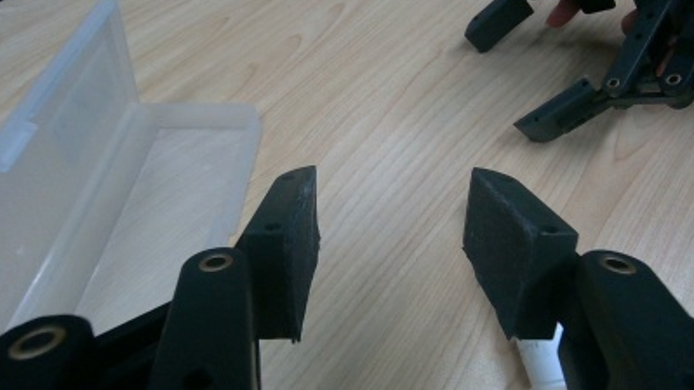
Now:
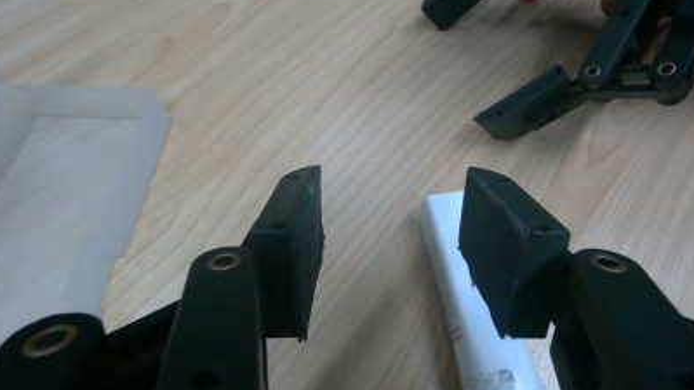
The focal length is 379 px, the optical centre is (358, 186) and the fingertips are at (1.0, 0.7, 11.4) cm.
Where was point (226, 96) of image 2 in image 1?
[305, 110]
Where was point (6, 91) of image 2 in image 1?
[140, 107]
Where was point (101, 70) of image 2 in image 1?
[203, 91]
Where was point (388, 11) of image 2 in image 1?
[435, 37]
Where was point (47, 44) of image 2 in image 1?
[159, 71]
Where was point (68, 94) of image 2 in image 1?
[180, 110]
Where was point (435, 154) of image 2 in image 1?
[481, 154]
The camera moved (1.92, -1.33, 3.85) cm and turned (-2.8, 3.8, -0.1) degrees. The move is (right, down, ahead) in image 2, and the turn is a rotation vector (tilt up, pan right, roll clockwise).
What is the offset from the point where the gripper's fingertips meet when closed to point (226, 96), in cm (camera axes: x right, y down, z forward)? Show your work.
In image 1: (305, 110)
Lens distortion: small
With the camera's turn undone = (305, 110) rotated by (2.8, -3.8, 0.1) degrees = (278, 89)
Parallax in x = 278 - 226 = 52 px
Pixels from centre = 278 - 358 = -80 px
Depth = (focal length * move right - pixels from centre * move ahead) / parallax = (379 * 1.92 - (-80) * 3.85) / 52 = (727.68 - (-308)) / 52 = 1035.68 / 52 = 19.9 cm
Right of the camera = (x - centre x) * depth / focal length = (226 - 358) * 19.9 / 379 = -6.9 cm
Down from the camera = (y - centre y) * depth / focal length = (96 - 186) * 19.9 / 379 = -4.7 cm
From the fingertips = (right, down, depth) - fingertips = (-6.9, -4.7, 19.9) - (1.0, 0.7, 11.4) = (-7.9, -5.4, 8.5) cm
Between the fingers? no
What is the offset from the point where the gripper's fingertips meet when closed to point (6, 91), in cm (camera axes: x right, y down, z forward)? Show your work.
In image 1: (140, 107)
Lens distortion: small
With the camera's turn undone = (140, 107) rotated by (2.8, -3.8, 0.1) degrees = (102, 83)
Parallax in x = 102 - 6 = 96 px
Pixels from centre = 102 - 358 = -256 px
Depth = (focal length * move right - pixels from centre * move ahead) / parallax = (379 * 1.92 - (-256) * 3.85) / 96 = (727.68 - (-985.6)) / 96 = 1713.28 / 96 = 17.8 cm
Right of the camera ≈ -16.7 cm
Down from the camera ≈ -4.5 cm
From the fingertips = (right, down, depth) - fingertips = (-16.7, -4.5, 17.8) - (1.0, 0.7, 11.4) = (-17.7, -5.2, 6.4) cm
Between the fingers? no
